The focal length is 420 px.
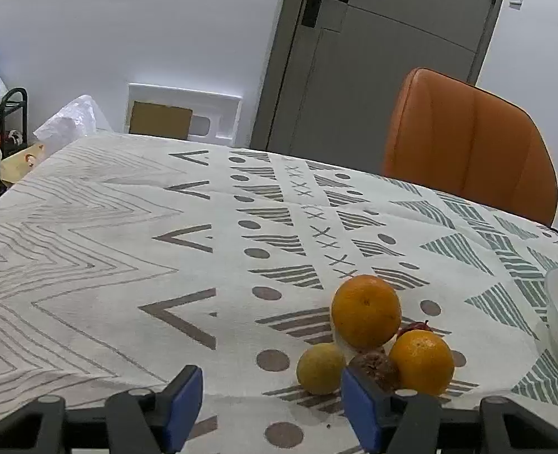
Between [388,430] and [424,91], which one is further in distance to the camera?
[424,91]

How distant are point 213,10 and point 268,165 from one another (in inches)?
50.86

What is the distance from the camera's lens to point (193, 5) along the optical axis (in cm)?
144.3

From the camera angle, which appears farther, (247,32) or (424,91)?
(247,32)

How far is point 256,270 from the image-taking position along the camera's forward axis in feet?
0.913

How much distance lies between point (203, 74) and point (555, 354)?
1582 millimetres

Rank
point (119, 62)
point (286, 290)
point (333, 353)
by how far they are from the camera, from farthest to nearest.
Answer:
point (119, 62), point (286, 290), point (333, 353)

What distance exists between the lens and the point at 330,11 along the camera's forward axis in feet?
4.885

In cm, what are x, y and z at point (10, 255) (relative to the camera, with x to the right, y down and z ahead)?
(-17.8, 1.4, 23.3)

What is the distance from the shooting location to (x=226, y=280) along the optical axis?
0.852ft

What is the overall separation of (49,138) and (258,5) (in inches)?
37.30

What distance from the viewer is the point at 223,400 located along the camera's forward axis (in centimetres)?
18.7

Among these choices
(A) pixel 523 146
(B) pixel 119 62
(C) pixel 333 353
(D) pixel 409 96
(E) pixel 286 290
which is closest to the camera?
(C) pixel 333 353

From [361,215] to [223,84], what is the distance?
137.6cm

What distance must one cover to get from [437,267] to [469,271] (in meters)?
0.039

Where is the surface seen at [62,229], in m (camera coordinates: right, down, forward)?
(-0.159, -0.002, 0.276)

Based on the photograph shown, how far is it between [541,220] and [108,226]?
2.899ft

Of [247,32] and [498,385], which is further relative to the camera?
[247,32]

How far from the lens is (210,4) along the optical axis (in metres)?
1.445

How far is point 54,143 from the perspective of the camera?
1399 millimetres

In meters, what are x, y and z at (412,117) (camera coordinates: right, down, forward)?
(0.238, -0.200, 0.703)

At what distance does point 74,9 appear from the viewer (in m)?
1.377

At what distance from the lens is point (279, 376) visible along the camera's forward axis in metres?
0.209
